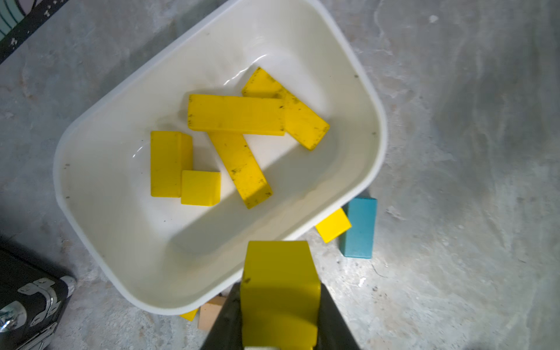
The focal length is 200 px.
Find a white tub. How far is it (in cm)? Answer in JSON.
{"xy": [127, 230], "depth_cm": 18.8}
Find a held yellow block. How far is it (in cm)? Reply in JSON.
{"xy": [278, 263], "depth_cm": 8.1}
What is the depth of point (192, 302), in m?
0.157
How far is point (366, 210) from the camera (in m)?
0.202
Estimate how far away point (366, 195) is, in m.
0.215
